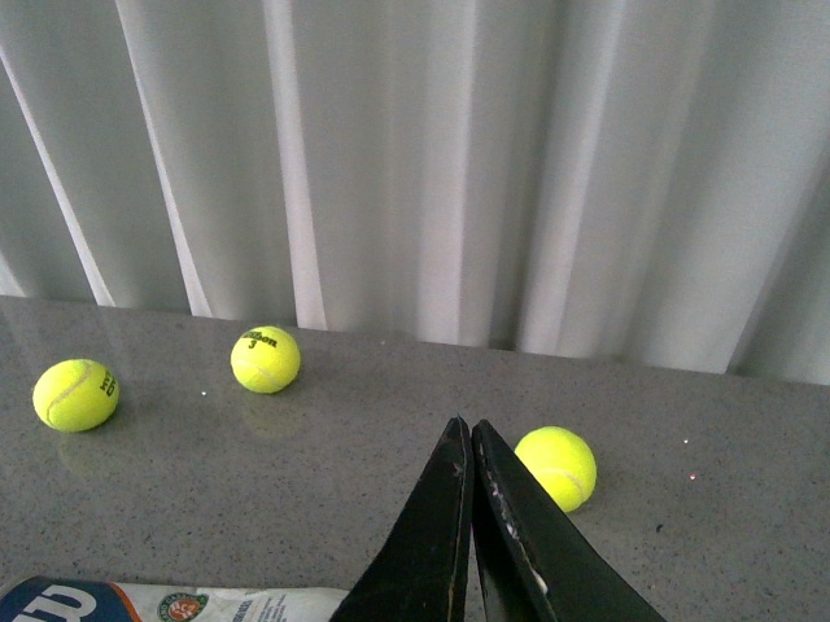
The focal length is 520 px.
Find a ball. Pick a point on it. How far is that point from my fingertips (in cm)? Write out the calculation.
Where the fingertips would meet: pixel (456, 433), depth ≈ 10.0 cm
Ball: pixel (75, 394), depth ≈ 46.5 cm
Ahead = object depth − fingertip depth = 46.5 − 10.0 = 36.5 cm
Right of the fingertips ≈ -31.7 cm
Down from the fingertips ≈ 4.8 cm
Straight-line distance = √(ahead² + right² + down²) = √(36.5² + (-31.7)² + 4.8²) = 48.6 cm
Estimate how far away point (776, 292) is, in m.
0.58
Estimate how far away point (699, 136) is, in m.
0.49
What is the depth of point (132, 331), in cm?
64.3
